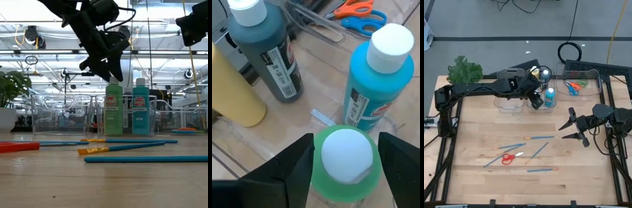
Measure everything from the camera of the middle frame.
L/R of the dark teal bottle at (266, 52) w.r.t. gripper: Left
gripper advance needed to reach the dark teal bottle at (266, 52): 81mm
